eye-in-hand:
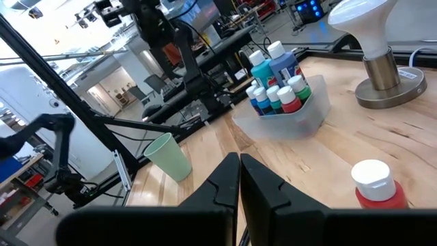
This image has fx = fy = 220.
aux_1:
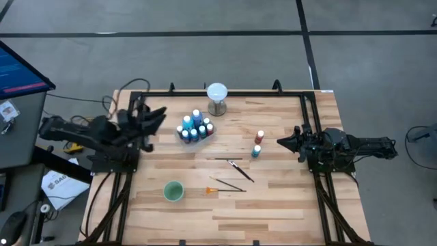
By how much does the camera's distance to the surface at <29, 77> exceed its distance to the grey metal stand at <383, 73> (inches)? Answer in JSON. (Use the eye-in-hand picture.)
{"answer_in": 117.5}

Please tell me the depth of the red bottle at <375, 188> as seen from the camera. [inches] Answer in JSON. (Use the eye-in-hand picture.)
{"answer_in": 6.6}

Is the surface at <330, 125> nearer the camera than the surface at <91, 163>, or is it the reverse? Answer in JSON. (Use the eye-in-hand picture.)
{"answer": "surface at <330, 125>"}

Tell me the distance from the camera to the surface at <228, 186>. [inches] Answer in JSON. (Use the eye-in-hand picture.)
{"answer_in": 2.8}

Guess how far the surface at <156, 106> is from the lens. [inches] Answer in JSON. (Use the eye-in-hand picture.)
{"answer_in": 44.8}

